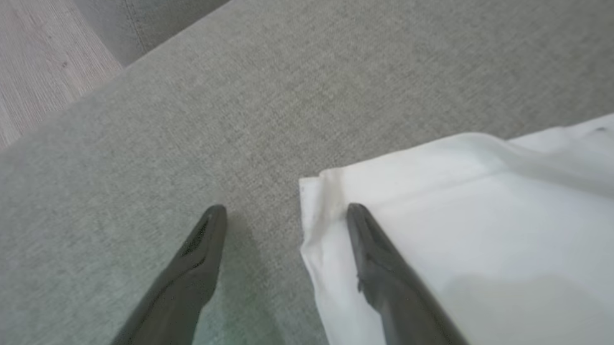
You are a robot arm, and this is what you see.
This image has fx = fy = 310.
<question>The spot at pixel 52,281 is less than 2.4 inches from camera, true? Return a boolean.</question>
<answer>False</answer>
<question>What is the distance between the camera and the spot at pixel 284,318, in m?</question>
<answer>I'd estimate 0.096 metres.</answer>
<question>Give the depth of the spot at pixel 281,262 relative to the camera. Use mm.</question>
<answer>I'd say 102 millimetres.</answer>
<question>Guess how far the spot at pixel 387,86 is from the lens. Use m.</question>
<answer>Somewhere near 0.123 metres.</answer>
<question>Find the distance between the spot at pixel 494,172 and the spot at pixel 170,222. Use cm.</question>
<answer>Straight line: 11.6 centimetres.</answer>
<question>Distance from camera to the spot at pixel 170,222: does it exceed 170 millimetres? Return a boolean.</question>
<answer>False</answer>
